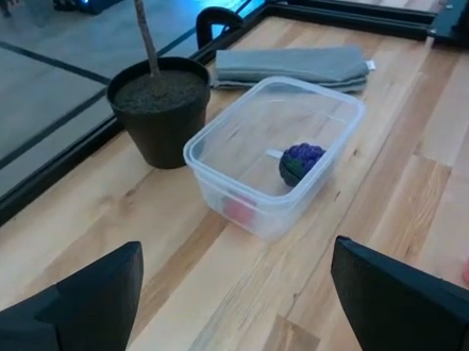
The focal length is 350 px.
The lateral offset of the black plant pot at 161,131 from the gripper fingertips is 2.3 inches to the left.
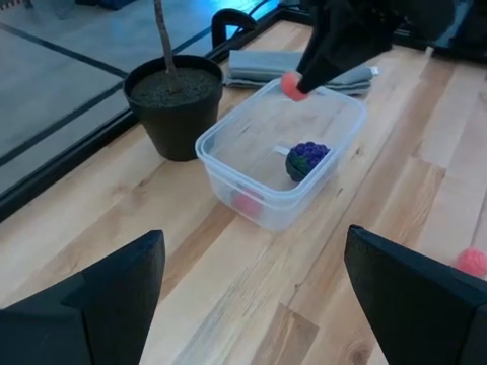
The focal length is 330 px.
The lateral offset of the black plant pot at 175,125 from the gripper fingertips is 2.6 inches to the left.
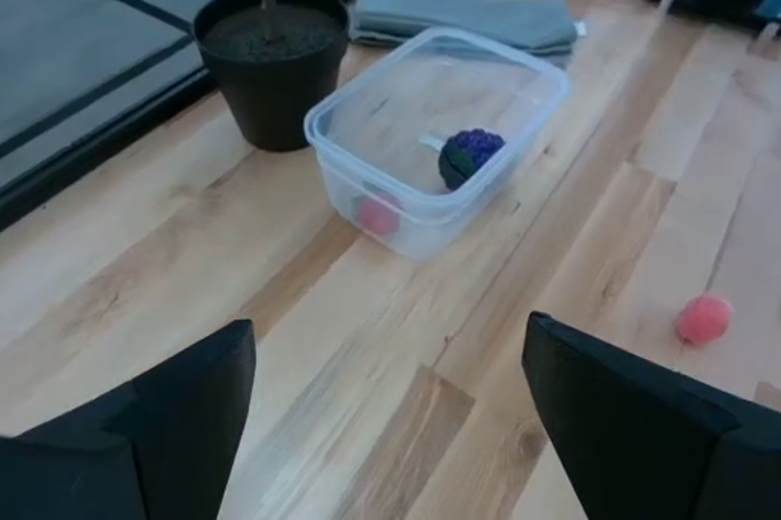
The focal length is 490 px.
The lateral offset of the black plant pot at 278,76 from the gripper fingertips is 2.2 inches to the left.
